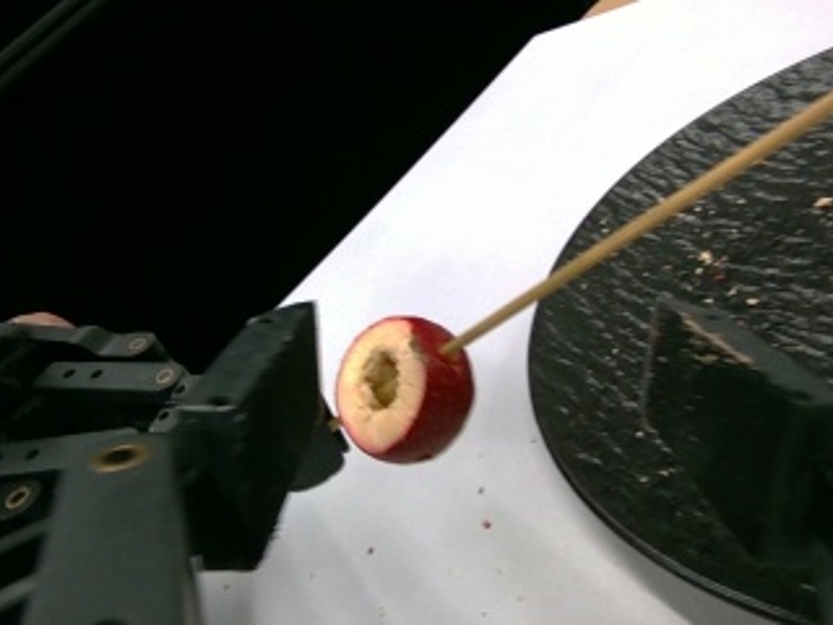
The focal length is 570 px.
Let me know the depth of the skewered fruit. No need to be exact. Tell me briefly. Looking through the camera, the skewered fruit is about 12cm away.
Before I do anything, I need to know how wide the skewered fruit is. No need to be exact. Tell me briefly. In reality, the skewered fruit is 3cm wide.
